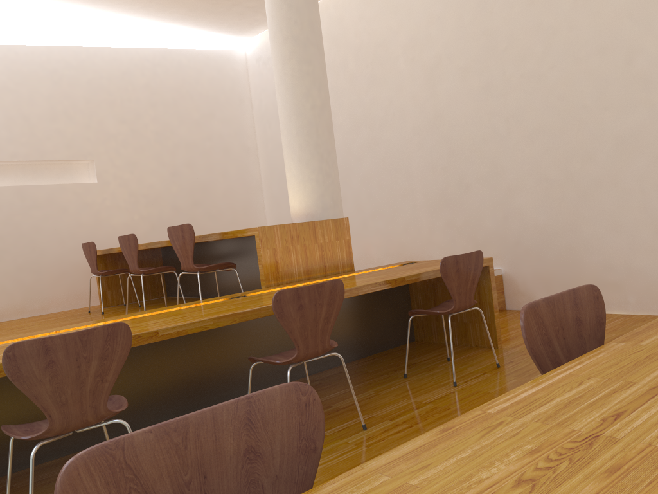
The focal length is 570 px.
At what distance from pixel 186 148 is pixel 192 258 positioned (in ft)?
12.3

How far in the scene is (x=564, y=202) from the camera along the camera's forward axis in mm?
4641

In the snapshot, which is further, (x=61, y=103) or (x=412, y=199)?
(x=61, y=103)

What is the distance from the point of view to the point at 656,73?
4.02 metres

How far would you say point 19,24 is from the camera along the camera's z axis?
6.17m

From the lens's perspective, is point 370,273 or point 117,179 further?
point 117,179

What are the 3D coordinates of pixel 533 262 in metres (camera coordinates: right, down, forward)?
(1.76, 0.13, 4.91)

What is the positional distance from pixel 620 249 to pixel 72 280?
213 inches

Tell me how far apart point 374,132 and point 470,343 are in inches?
117

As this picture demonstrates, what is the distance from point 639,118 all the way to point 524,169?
38.4 inches

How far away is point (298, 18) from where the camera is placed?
4396 mm

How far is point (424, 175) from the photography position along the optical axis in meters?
5.72

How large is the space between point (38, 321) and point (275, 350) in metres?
3.05

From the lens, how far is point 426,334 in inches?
166

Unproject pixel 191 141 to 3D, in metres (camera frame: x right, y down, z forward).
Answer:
(-1.76, -1.34, 7.27)

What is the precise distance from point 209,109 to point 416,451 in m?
7.20

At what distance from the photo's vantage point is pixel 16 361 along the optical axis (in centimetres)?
170

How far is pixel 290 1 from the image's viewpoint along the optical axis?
4.39 metres

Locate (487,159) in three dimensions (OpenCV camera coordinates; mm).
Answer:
(1430, -792, 5145)

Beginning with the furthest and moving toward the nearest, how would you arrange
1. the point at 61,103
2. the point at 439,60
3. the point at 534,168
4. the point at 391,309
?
the point at 61,103 → the point at 439,60 → the point at 534,168 → the point at 391,309

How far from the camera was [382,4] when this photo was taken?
19.3 feet

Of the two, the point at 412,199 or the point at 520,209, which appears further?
the point at 412,199

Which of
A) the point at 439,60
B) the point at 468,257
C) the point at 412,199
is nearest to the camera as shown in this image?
the point at 468,257
